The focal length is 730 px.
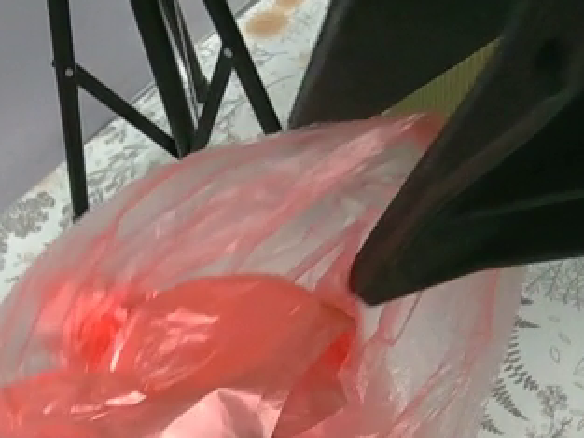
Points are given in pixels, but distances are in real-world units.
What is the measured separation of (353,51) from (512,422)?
1.101 feet

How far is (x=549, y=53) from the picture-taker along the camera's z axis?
0.122 metres

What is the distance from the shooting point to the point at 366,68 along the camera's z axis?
0.197 m

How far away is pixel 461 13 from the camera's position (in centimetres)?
19.4

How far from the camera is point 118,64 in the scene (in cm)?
66.2

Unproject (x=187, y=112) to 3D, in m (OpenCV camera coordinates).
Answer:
(-0.078, -0.077, 0.547)

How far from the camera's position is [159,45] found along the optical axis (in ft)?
1.617

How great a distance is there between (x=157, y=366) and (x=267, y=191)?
0.152 feet

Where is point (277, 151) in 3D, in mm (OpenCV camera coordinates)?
(-3, -14, 159)

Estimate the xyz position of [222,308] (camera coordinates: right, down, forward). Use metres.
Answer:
(-0.012, 0.016, 0.126)

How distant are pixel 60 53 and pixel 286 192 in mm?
350

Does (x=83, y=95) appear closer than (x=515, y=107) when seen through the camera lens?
No

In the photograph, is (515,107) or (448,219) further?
(448,219)

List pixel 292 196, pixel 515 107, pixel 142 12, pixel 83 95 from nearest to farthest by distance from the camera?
pixel 515 107, pixel 292 196, pixel 142 12, pixel 83 95

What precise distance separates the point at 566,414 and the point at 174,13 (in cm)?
37.3

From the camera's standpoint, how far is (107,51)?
0.646 meters

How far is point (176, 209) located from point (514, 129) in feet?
0.208

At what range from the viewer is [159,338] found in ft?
0.398

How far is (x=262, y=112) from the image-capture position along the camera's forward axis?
493 millimetres

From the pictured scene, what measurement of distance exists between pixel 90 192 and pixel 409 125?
0.481 metres

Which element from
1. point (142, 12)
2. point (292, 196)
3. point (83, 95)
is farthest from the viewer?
point (83, 95)

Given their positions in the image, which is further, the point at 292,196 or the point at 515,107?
the point at 292,196

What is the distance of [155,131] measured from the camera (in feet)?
1.830
